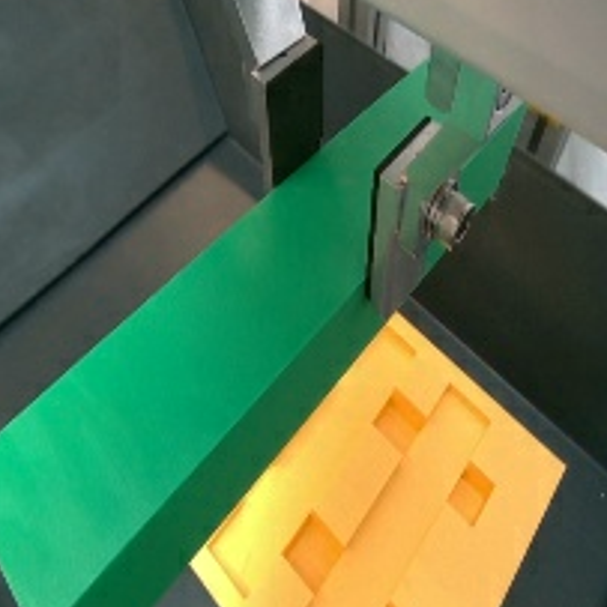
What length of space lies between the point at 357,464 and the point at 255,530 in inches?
3.33

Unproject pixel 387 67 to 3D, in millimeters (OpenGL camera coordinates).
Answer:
(69, 146, -390)

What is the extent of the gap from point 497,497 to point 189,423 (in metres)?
0.30

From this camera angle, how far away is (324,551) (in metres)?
0.35

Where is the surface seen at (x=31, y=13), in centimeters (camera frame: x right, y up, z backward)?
(-27.2, 21.7, -47.9)

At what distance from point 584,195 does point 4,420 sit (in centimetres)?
49.6

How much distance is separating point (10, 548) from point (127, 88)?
510 millimetres

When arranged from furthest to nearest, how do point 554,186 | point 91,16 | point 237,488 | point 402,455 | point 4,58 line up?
point 91,16
point 4,58
point 402,455
point 554,186
point 237,488

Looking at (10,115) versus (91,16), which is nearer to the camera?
(10,115)

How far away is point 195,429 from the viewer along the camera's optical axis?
0.10 metres

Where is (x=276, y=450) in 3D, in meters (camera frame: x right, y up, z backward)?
(-0.008, -0.031, -0.130)

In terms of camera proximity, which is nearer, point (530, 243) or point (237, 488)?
point (237, 488)

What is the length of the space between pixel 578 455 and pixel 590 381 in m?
0.07

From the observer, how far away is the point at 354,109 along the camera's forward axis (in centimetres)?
43.7

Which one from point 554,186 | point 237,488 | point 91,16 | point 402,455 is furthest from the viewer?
point 91,16

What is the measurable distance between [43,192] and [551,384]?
51.4cm

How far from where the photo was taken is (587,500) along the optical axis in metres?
0.39

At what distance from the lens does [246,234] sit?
5.25 inches

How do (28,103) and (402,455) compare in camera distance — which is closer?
(402,455)

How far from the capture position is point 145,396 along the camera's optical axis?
10.7 centimetres

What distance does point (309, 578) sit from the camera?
339 mm

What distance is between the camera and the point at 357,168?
0.15 meters

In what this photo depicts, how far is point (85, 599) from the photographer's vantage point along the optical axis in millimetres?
88
